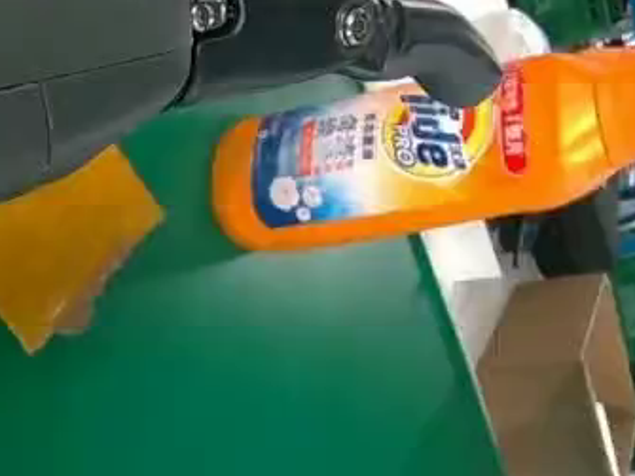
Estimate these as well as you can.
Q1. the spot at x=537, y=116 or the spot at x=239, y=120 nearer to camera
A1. the spot at x=537, y=116

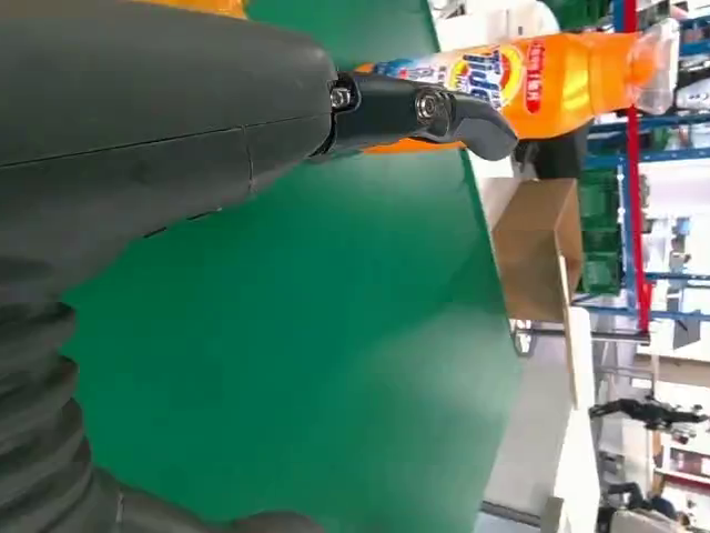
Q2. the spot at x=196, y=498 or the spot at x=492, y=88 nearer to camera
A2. the spot at x=196, y=498

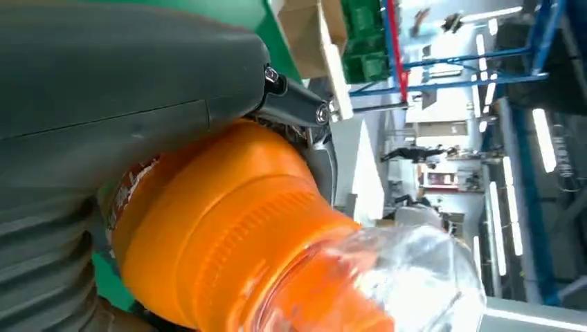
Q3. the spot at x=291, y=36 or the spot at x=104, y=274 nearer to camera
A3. the spot at x=104, y=274

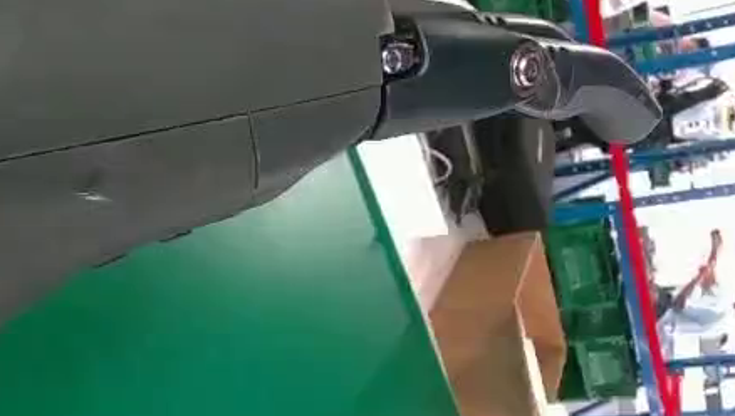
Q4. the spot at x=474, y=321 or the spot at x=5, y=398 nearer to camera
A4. the spot at x=5, y=398

